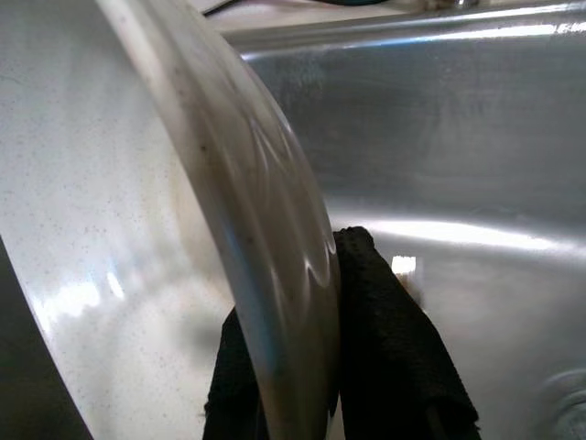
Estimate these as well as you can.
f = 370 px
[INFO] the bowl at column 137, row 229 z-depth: 16cm.
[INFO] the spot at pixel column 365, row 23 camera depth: 25cm.
